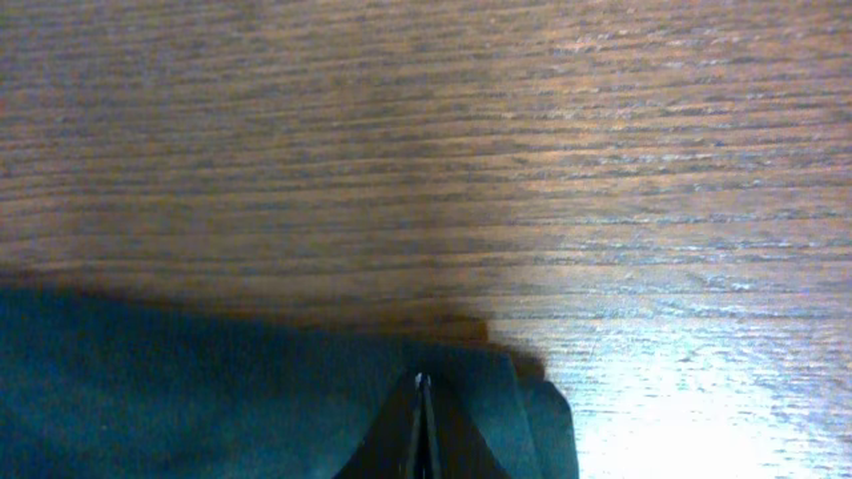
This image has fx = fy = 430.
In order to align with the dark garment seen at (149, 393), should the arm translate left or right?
Left.
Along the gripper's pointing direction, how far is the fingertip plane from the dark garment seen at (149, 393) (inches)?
Around 0.5 inches.
